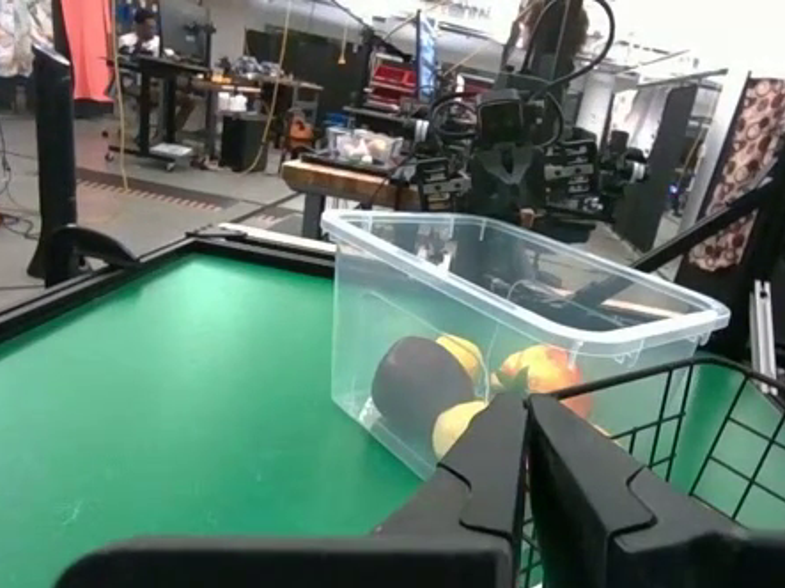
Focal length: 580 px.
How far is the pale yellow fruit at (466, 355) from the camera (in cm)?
33.5
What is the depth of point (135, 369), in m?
0.449
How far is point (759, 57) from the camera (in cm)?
412.7
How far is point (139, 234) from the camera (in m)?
3.419
